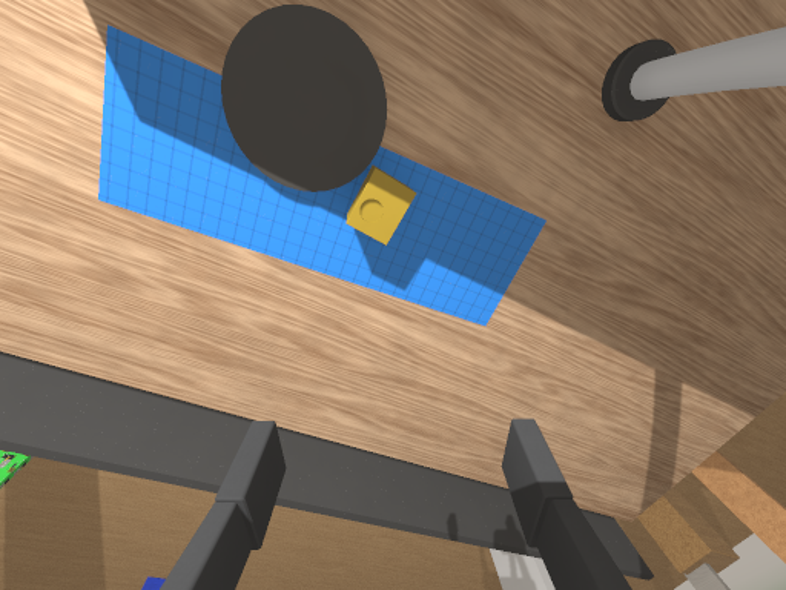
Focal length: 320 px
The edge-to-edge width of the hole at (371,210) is 3cm.
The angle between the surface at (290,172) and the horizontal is 19°.
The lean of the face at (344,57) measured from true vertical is 69°.
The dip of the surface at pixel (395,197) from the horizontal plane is 0°.
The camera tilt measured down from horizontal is 64°.
